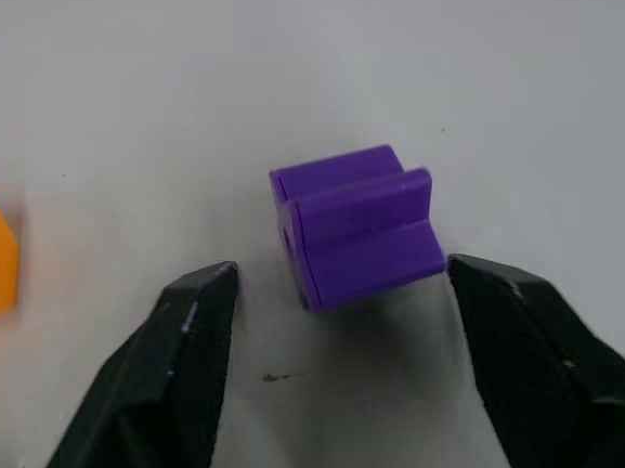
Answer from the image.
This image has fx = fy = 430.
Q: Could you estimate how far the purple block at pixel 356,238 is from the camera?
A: about 0.091 m
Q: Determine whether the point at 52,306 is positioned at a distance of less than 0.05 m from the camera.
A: no
